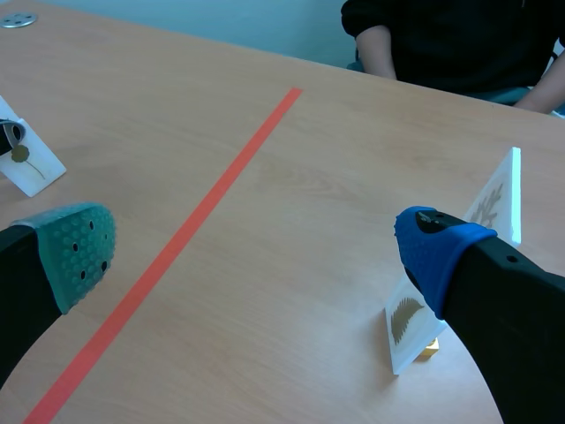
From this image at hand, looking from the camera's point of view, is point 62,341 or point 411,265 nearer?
point 411,265

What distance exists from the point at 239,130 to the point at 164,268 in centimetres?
24.0

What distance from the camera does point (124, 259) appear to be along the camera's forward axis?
38.0cm

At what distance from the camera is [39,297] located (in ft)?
0.268

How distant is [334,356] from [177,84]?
1.641 ft

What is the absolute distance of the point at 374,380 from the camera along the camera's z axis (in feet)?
1.014

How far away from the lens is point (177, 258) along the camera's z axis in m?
0.382

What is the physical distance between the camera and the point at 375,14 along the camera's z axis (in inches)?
28.80

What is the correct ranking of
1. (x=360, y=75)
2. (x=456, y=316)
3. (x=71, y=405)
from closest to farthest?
(x=456, y=316), (x=71, y=405), (x=360, y=75)

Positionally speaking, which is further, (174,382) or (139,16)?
(139,16)

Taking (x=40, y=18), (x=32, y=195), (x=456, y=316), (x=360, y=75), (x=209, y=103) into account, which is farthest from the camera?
(x=40, y=18)

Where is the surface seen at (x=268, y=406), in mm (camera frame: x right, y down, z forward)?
(-17, 169, 295)

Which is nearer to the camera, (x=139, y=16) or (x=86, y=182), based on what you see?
(x=86, y=182)

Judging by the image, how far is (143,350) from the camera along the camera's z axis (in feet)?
1.053

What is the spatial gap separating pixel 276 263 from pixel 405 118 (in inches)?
12.78

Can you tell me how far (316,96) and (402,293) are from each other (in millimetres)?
380

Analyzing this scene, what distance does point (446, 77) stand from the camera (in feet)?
2.413

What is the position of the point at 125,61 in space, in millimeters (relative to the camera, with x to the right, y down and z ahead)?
(-302, -277, 636)

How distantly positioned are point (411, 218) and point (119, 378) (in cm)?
31.1

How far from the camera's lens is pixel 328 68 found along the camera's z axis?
0.626m

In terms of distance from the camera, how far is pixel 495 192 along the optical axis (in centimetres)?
26.9

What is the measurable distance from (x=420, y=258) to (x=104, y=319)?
0.335 metres

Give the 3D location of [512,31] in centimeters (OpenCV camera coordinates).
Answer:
(43.5, -34.7, 66.1)
